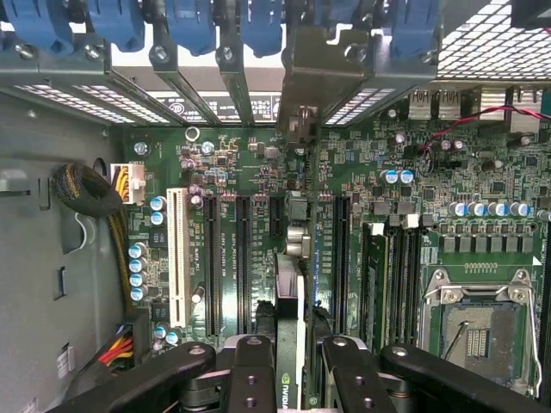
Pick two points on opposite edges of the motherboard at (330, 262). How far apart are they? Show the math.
Actual size ≈ 27.0 cm
Edges: (132, 271), (544, 254)
Size in the image = √((544 - 132)² + (271 - 254)²) = 412 px
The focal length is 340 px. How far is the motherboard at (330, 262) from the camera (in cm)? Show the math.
Distance from the camera = focal length · actual size / size in the image = 340 · 27.0 / 412 = 22.3 cm
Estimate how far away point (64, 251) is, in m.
0.162
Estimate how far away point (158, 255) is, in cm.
21.6
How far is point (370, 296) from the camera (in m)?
0.221
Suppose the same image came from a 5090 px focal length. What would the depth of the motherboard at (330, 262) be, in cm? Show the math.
Distance from the camera = focal length · actual size / size in the image = 5090 · 27.0 / 412 = 333.6 cm
